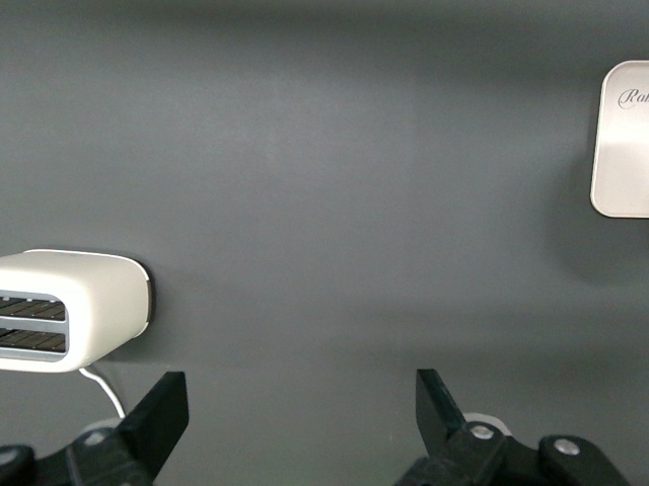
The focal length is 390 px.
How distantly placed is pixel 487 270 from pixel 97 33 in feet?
2.279

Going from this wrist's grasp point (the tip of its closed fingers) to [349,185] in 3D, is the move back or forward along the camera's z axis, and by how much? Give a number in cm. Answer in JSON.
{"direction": "forward", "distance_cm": 43.5}

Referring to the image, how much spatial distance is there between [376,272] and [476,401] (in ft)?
0.875

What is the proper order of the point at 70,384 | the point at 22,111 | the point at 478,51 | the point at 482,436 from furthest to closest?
the point at 70,384 > the point at 22,111 > the point at 478,51 > the point at 482,436

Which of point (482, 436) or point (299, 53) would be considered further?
point (299, 53)

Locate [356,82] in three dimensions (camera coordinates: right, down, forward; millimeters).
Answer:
(43, -244, 580)

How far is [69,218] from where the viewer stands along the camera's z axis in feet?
2.059

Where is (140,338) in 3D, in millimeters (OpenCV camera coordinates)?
(-310, 152, 648)

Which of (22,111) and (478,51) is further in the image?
(22,111)

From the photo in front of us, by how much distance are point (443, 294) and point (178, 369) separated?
1.475ft

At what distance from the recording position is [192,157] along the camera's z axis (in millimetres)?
606

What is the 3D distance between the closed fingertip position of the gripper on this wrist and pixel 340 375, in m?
0.497

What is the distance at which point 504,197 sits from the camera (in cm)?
59.1

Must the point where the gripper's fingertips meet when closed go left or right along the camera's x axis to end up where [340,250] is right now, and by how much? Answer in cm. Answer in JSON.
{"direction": "right", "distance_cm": 3.0}

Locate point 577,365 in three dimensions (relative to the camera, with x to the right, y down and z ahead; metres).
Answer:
(0.396, 0.187, 0.617)

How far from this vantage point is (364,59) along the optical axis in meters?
0.575

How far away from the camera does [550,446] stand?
9.8 cm

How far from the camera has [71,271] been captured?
0.511 m

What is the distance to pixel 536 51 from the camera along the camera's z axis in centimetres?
56.2

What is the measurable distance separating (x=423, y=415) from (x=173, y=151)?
1.894 feet

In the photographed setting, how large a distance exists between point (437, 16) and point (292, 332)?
20.58 inches

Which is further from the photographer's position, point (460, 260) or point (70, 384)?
point (70, 384)

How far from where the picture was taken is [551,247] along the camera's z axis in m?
0.597

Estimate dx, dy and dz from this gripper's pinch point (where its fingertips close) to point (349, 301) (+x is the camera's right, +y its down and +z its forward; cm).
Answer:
(4.5, 2.3, 45.8)

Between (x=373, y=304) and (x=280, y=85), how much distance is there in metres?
0.364

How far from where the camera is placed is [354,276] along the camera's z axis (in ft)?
2.025

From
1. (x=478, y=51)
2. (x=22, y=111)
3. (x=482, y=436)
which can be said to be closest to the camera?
(x=482, y=436)
